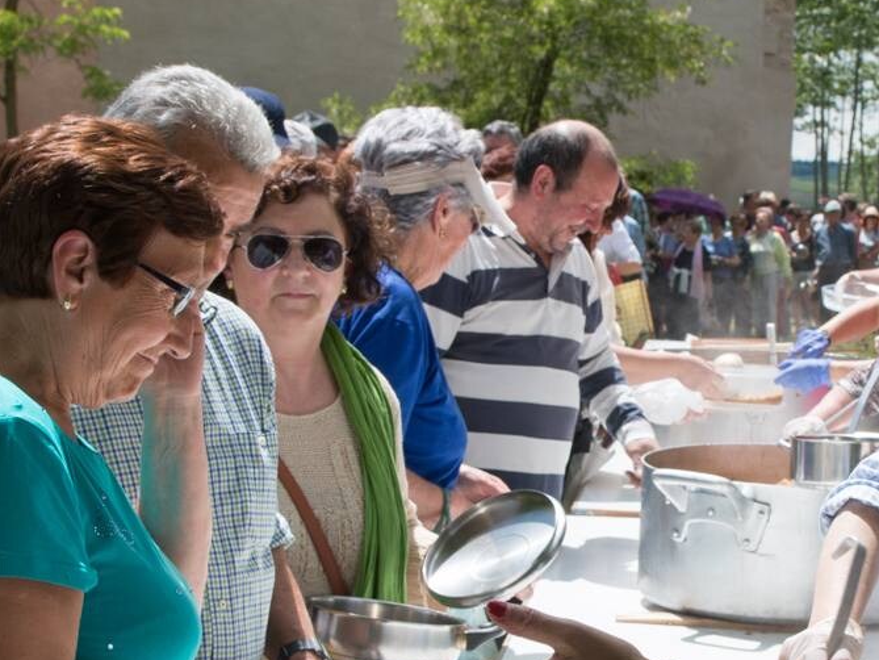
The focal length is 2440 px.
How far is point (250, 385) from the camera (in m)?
3.03
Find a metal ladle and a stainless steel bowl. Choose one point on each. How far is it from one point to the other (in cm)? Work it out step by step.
Metal ladle: at (834, 643), depth ≈ 283.2 cm
Stainless steel bowl: at (389, 634), depth ≈ 289.3 cm
Difference across the image ≈ 52.5 cm
Depth difference = 289.3 - 283.2 = 6.1 cm
Total distance = √(difference across the image² + depth difference²) = √(52.5² + 6.1²) = 52.9 cm
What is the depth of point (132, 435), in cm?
285.7
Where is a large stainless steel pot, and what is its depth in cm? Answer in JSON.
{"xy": [749, 539], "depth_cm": 379.1}
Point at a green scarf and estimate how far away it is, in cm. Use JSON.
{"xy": [373, 562], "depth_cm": 330.9}
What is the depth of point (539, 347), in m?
4.45
